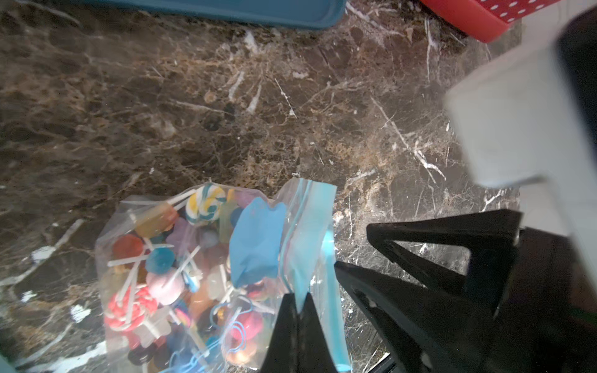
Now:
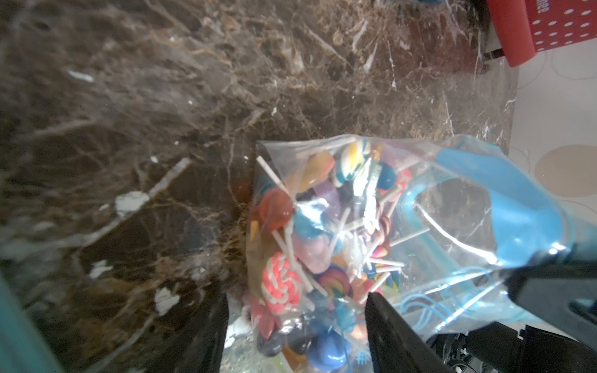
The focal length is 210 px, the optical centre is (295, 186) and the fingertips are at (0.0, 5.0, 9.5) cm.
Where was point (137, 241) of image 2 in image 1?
[51, 277]
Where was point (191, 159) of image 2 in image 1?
[84, 219]
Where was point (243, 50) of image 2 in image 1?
[114, 136]
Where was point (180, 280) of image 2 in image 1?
[89, 299]
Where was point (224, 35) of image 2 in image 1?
[96, 131]
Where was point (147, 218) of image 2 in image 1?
[56, 261]
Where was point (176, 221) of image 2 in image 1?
[79, 261]
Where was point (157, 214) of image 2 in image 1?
[63, 258]
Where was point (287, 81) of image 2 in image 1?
[161, 146]
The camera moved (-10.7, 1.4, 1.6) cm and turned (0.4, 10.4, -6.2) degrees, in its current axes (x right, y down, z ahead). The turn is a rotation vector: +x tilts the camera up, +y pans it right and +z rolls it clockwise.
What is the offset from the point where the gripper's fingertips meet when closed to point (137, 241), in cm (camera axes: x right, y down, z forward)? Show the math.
Match in image 1: (51, 277)
Lens distortion: small
Without the rotation = (51, 277) rotated by (-0.4, -10.4, 6.2) degrees = (-78, 269)
Shift in x = -78 - 137 = -215 px
Pixels from centre = -78 - 295 = -373 px
Depth = (focal length * move right - pixels from centre * move ahead) / shift = (210 * (-10.7) - (-373) * 1.6) / (-215) = (-2247 - (-596.8)) / (-215) = -1650.2 / (-215) = 7.7 cm
Right of the camera = (x - centre x) * depth / focal length = (137 - 295) * 7.7 / 210 = -5.8 cm
Down from the camera = (y - centre y) * depth / focal length = (241 - 186) * 7.7 / 210 = 2.0 cm
From the fingertips = (right, down, depth) - fingertips = (-5.8, 2.0, 7.7) - (0.0, 5.0, 9.5) = (-5.8, -3.0, -1.8) cm
Between the fingers? no
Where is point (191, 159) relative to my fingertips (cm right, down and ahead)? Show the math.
Match in image 1: (84, 219)
Lens distortion: small
Without the rotation = (84, 219) rotated by (-0.4, -10.4, 6.2) degrees = (-15, 198)
Shift in x = -15 - 191 = -206 px
Pixels from centre = -15 - 295 = -310 px
Depth = (focal length * move right - pixels from centre * move ahead) / shift = (210 * (-10.7) - (-310) * 1.6) / (-206) = (-2247 - (-496)) / (-206) = -1751 / (-206) = 8.5 cm
Right of the camera = (x - centre x) * depth / focal length = (191 - 295) * 8.5 / 210 = -4.2 cm
Down from the camera = (y - centre y) * depth / focal length = (159 - 186) * 8.5 / 210 = -1.1 cm
From the fingertips = (right, down, depth) - fingertips = (-4.2, -1.1, 8.5) - (0.0, 5.0, 9.5) = (-4.2, -6.1, -1.0) cm
Between the fingers? no
